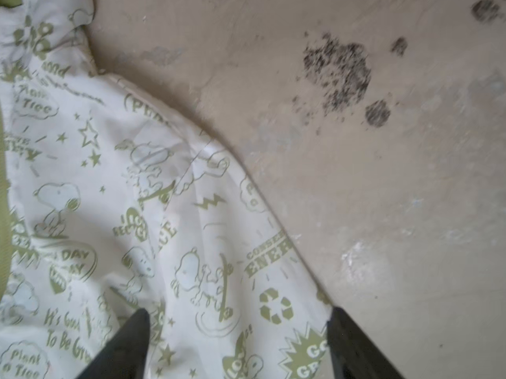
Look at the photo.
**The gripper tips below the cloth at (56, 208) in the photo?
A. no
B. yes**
B

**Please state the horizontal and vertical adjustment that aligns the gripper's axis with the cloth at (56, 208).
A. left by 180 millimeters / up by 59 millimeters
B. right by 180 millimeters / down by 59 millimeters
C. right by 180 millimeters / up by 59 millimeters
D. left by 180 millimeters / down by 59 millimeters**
D

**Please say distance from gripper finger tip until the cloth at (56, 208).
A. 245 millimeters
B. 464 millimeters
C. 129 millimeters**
A

